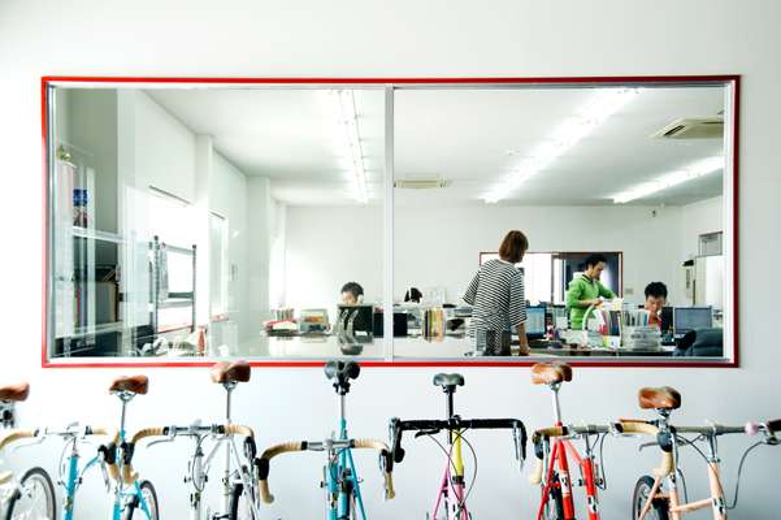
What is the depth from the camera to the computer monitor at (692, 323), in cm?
335.7
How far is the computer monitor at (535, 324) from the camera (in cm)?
361.1
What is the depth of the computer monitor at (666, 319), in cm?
357.6
